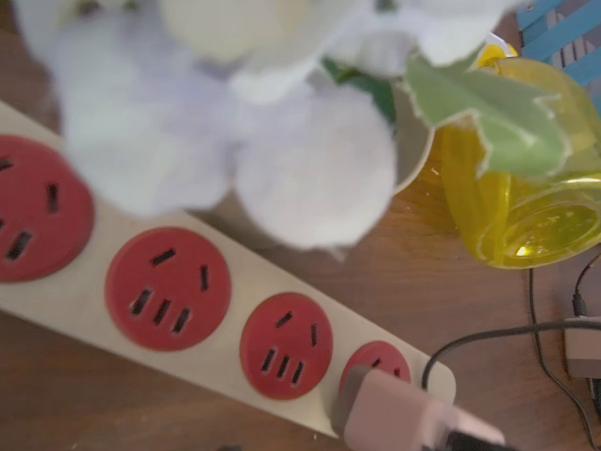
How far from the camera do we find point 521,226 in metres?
0.186

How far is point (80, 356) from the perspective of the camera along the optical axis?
13.2 cm

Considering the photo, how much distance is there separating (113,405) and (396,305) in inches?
5.99

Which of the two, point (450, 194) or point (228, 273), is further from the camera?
point (450, 194)

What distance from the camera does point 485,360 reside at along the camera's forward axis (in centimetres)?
23.9

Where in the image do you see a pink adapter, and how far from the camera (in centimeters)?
(390, 420), 12.1 centimeters

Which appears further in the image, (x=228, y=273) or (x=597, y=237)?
(x=597, y=237)

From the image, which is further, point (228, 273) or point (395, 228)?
point (395, 228)

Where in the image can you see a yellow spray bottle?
[535,184]

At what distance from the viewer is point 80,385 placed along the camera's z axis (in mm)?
130

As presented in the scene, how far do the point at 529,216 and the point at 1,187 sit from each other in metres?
0.221

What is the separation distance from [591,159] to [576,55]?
21.4 cm

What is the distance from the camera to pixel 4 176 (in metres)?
0.108

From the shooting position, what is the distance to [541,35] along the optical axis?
1.034 feet

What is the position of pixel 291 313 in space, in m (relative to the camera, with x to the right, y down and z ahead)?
(-0.003, 0.035, 0.147)

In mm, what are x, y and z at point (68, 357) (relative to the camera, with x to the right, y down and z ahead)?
(-83, 45, 131)

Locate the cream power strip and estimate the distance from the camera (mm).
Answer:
(86, 290), 114 mm

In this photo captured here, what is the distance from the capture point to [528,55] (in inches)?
12.65

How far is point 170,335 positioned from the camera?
12.2cm

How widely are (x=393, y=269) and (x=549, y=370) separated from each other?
7.26 inches
